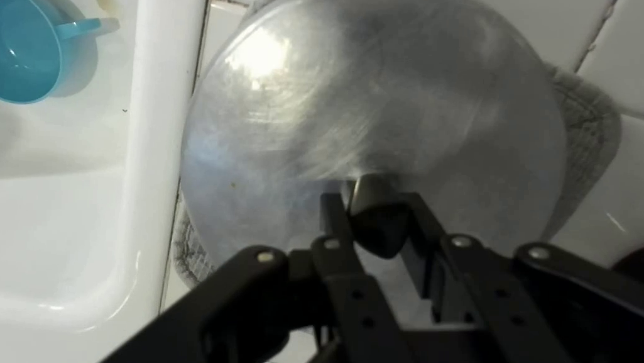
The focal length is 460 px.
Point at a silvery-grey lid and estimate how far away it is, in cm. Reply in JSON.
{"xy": [389, 83], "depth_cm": 16.3}
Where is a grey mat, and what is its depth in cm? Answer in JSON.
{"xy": [589, 134], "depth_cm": 20.5}
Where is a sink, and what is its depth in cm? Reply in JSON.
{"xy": [161, 128], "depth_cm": 23.4}
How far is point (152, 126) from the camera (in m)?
0.234
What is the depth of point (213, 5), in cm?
20.4
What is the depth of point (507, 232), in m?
0.185
